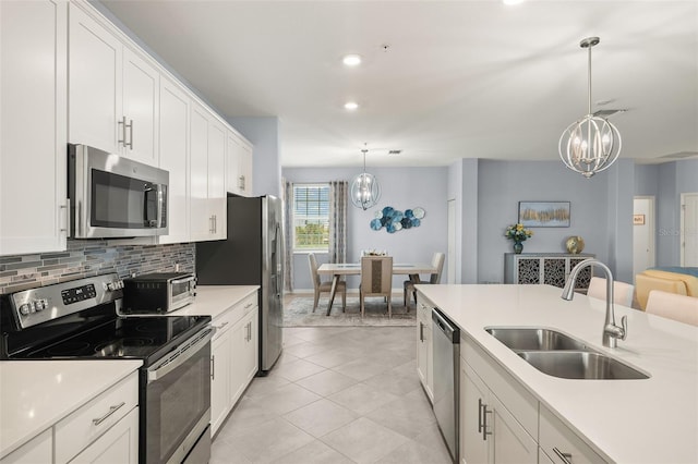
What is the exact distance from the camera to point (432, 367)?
2783mm

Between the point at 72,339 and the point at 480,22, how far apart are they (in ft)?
9.23

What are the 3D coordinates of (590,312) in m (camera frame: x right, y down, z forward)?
(1.47, 0.49, 2.34)

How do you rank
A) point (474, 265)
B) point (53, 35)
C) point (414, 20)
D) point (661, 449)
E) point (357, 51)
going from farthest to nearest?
1. point (474, 265)
2. point (357, 51)
3. point (414, 20)
4. point (53, 35)
5. point (661, 449)

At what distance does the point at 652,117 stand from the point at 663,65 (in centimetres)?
170

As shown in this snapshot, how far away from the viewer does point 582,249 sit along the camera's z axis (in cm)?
739

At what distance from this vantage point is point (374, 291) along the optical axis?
5.91m

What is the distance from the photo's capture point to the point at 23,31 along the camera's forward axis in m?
1.28

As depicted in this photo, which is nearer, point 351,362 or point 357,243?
point 351,362

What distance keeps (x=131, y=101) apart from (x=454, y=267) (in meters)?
6.61

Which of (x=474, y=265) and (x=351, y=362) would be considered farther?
(x=474, y=265)

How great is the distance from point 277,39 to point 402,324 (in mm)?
4148

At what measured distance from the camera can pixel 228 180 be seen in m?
3.51

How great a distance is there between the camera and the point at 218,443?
2.47 m

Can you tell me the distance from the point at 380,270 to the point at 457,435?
12.3ft

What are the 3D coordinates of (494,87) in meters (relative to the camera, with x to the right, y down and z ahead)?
(1.30, -1.29, 3.43)

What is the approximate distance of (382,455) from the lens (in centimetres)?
234

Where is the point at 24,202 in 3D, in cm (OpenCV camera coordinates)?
(-109, -10, 129)

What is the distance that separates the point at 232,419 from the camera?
9.12 ft

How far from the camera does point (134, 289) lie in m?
2.32

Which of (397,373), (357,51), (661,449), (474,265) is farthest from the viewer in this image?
(474,265)

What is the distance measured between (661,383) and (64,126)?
2316 mm

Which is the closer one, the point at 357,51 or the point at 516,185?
the point at 357,51
